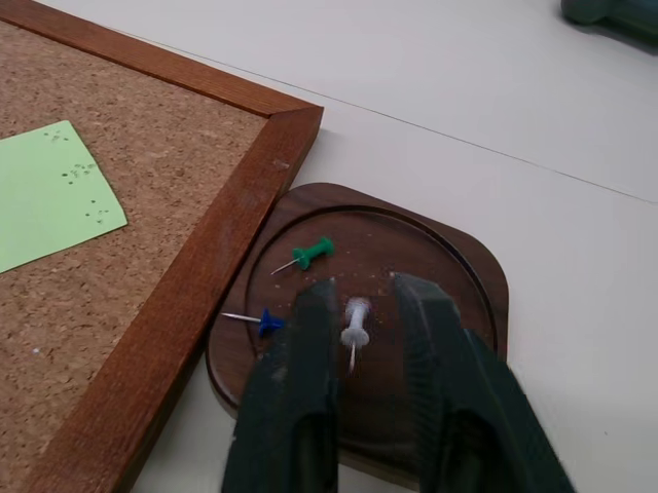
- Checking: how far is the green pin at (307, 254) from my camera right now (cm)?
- 13.5 cm
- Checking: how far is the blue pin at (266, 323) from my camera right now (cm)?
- 11.9 cm
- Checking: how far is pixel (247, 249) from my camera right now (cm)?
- 13.0 cm
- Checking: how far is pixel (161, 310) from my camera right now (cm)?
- 11.2 cm
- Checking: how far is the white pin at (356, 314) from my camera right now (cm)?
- 12.4 cm
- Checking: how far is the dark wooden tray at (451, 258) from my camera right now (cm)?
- 15.1 cm
